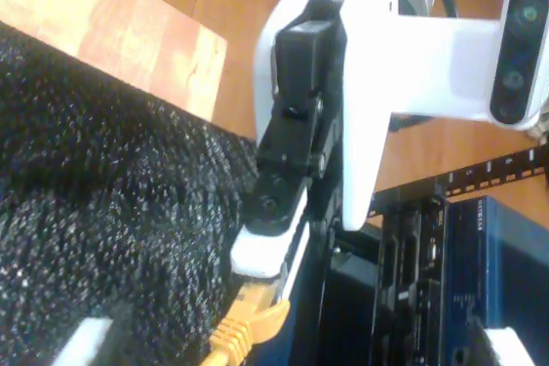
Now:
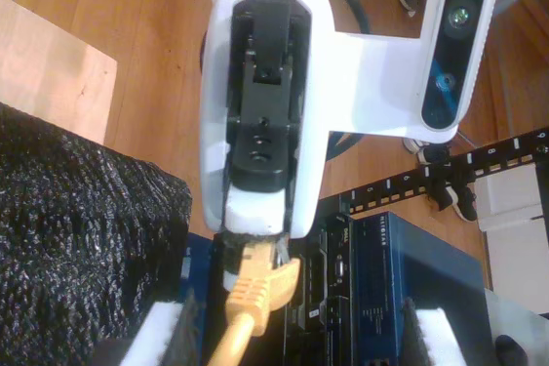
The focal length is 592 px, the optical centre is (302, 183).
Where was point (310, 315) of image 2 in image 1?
[399, 297]
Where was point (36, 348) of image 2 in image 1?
[140, 308]
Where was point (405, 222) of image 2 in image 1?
[505, 207]
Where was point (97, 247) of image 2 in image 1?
[198, 217]
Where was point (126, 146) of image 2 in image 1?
[239, 125]
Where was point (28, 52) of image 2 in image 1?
[146, 32]
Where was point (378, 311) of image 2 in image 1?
[470, 298]
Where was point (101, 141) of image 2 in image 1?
[210, 117]
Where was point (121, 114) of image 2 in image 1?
[236, 94]
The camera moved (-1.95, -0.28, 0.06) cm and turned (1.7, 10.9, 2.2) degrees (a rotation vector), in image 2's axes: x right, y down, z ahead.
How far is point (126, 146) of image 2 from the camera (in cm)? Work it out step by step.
Same point in image 1: (239, 125)
Lens distortion: small
Without the rotation = (239, 125) rotated by (-1.7, -10.9, -2.2) degrees = (120, 146)
Shift in x = 120 − 126 = -6 px, too small to triangulate
Estimated depth ≈ 176.8 cm
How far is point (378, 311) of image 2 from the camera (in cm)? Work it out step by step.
Same point in image 1: (470, 298)
Lens distortion: small
Without the rotation = (470, 298) rotated by (-1.7, -10.9, -2.2) degrees = (358, 308)
Shift in x = 358 − 378 = -20 px
Pixels from centre = 358 − 302 = 56 px
Depth = (focal length × move right − pixels from centre × move ahead) / shift = (592 × (-1.95) − 56 × 0.06) / (-20) = (-1154.4 − 3.36) / (-20) = -1157.76 / (-20) = 57.9 cm
